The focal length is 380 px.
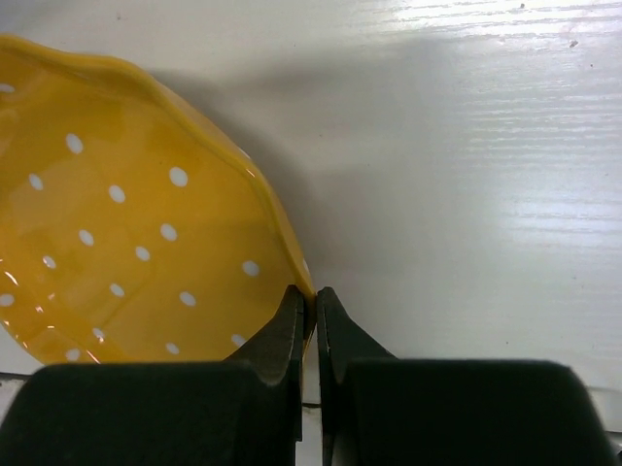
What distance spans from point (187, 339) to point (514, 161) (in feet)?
0.535

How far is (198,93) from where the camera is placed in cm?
15.4

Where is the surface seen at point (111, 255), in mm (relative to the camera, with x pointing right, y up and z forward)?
(-98, -9, 180)

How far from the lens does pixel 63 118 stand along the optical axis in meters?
0.156

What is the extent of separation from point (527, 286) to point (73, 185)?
201 millimetres

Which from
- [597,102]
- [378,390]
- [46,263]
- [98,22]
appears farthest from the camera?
[46,263]

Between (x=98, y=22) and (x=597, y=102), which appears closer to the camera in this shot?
(x=597, y=102)

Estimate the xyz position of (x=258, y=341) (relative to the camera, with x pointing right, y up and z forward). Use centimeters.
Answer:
(-1.4, -2.4, 9.0)

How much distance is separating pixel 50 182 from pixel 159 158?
0.063 meters

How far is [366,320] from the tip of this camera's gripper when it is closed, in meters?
0.043

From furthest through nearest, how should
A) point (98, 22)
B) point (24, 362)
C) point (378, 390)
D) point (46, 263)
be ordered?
1. point (24, 362)
2. point (46, 263)
3. point (98, 22)
4. point (378, 390)

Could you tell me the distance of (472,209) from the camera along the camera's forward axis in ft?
0.483

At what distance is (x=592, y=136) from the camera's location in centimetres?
12.9

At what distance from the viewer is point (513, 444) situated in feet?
0.097

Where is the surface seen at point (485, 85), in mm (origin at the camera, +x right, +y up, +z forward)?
(57, 52, 130)

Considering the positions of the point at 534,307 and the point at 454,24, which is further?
the point at 534,307

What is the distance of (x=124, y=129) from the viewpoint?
15.2 centimetres

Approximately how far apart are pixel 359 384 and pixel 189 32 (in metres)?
0.151

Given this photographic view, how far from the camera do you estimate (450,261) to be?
15.8cm

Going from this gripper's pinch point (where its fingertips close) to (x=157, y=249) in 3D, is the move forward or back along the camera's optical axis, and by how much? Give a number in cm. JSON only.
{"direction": "forward", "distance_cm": 2.2}

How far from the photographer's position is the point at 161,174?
0.155 meters

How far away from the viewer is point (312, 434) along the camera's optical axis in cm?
21.1

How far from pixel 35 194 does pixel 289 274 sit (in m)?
0.130

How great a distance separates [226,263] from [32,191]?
103mm

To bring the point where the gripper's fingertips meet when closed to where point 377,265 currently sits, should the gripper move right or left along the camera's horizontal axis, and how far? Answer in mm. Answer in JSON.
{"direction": "right", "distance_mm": 29}

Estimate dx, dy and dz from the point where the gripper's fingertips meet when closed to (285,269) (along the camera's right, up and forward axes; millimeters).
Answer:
(-10, 9, 2)
